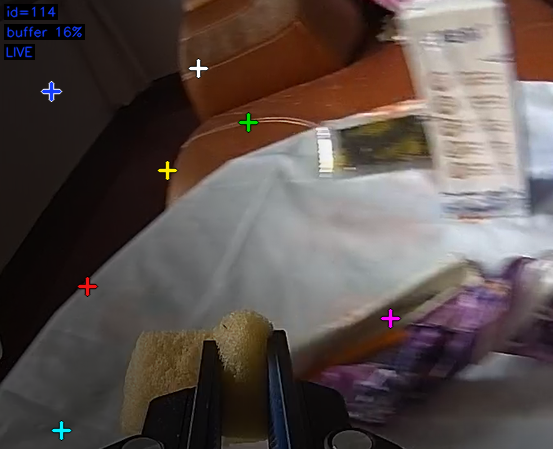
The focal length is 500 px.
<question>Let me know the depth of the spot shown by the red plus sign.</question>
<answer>0.369 meters</answer>
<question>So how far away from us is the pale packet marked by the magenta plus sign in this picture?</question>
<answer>0.246 meters</answer>
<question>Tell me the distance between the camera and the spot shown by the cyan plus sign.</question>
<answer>0.259 meters</answer>
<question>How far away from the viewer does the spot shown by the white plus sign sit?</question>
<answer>1.186 meters</answer>
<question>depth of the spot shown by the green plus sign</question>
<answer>1.061 meters</answer>
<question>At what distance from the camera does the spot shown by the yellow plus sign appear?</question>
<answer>2.068 meters</answer>
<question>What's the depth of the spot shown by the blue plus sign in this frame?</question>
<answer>2.079 meters</answer>
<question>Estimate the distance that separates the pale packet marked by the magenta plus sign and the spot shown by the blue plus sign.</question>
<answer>2.226 meters</answer>
